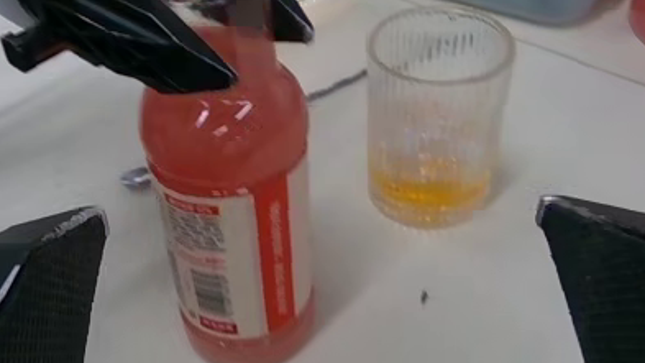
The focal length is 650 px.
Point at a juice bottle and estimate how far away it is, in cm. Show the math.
Pixel: (224, 150)
Opposite edges: (140, 126), (307, 121)
Apparent size = √((307 − 140)² + (126 − 121)²) = 167 px
True size ≈ 5.8 cm
Distance = focal length × true size ÷ apparent size = 650 × 5.8 ÷ 167 = 22.6 cm
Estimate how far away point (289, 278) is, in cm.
26.0
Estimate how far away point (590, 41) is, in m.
0.45
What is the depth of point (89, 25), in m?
0.21
